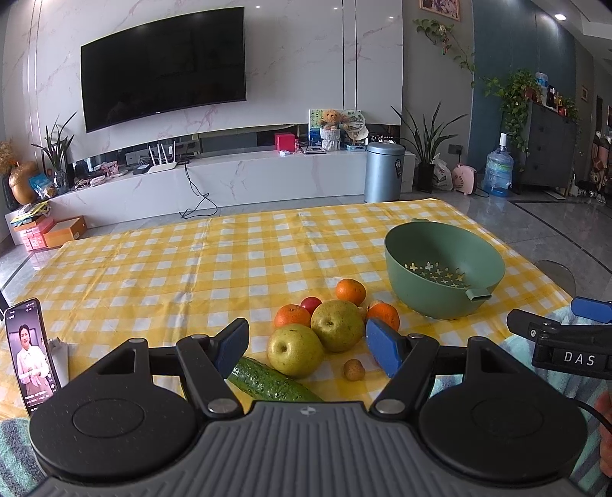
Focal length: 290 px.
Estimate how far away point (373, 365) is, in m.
0.322
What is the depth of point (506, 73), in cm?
184.0
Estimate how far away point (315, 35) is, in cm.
157.8
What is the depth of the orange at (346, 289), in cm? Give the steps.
True span ≈ 4.5 cm
Edges: (336, 285), (365, 297)
Span in pixels = √((365 - 336)² + (297 - 285)²) = 31 px
Depth = focal length × true span / span in pixels = 290 × 4.5 / 31 = 42.1 cm
